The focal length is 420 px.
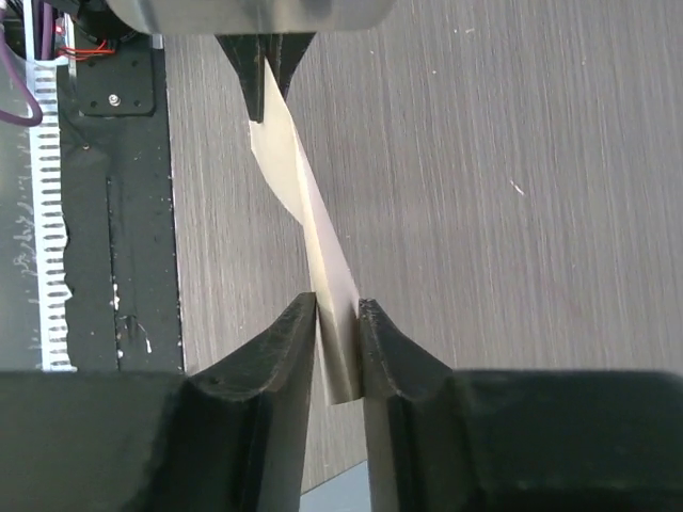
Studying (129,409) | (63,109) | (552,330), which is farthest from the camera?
(552,330)

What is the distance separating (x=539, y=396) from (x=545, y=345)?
494 millimetres

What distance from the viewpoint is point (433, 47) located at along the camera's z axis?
463mm

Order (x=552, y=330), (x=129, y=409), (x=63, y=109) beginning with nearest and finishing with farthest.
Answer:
(x=129, y=409), (x=63, y=109), (x=552, y=330)

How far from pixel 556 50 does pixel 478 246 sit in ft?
0.831

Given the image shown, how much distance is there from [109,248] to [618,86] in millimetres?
598

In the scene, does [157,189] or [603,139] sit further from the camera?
[603,139]

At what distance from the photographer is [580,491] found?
0.095ft

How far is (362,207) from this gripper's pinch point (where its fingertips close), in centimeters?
30.4

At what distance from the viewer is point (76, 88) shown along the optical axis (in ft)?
1.323

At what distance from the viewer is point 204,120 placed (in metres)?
0.425

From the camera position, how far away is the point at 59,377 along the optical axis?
0.113ft

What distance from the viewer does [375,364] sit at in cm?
8.6

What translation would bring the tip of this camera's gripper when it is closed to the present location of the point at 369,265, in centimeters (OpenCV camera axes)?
(3.1, -0.8, 29.4)

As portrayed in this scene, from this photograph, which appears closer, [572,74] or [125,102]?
[125,102]

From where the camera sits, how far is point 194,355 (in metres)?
0.415

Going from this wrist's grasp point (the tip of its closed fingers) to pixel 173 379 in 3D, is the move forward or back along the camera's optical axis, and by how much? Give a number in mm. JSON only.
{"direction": "back", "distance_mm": 115}

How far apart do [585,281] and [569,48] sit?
0.901ft

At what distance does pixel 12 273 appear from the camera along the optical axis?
0.390 m

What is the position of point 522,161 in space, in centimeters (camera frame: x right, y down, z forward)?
(20.4, -10.7, 47.4)

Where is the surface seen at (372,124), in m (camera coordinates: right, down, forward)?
(0.032, -0.142, 0.450)

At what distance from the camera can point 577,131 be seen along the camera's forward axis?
486 mm

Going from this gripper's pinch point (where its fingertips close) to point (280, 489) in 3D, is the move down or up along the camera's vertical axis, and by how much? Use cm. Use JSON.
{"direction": "down", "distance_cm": 2.3}

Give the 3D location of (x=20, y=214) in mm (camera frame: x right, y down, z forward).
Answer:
(-306, -39, 393)

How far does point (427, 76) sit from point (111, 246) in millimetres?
376

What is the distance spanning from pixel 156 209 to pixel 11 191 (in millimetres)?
132

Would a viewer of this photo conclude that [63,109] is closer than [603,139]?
Yes
